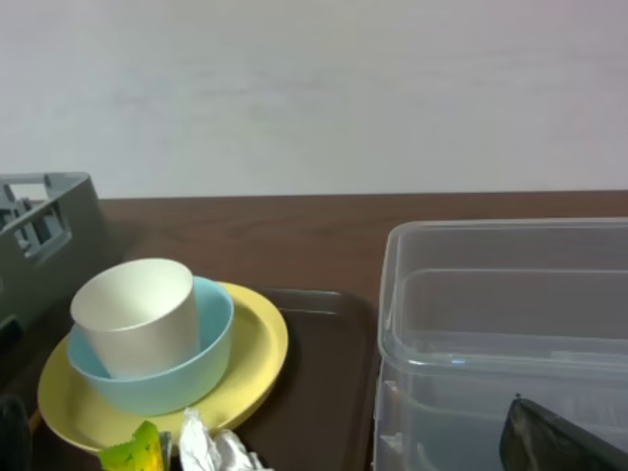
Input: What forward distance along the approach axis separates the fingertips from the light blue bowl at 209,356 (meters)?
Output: 0.185 meters
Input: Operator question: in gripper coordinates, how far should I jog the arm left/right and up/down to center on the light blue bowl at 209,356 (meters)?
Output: Left 0.033 meters; down 0.110 meters
